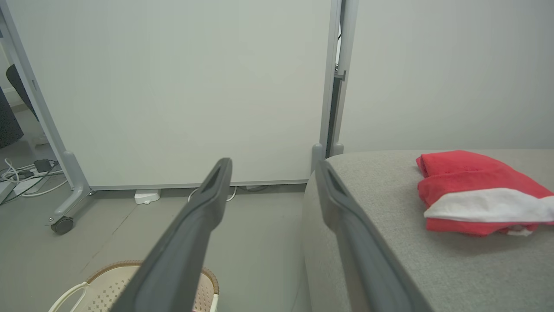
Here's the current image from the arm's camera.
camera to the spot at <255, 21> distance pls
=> 62.2 centimeters
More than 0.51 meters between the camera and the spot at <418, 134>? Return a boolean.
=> true
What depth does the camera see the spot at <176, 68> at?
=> 67.4 centimeters
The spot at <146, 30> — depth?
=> 62.3 centimeters
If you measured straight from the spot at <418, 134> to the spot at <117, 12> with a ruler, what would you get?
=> 108.9 centimeters
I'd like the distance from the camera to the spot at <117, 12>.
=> 59.7 centimeters
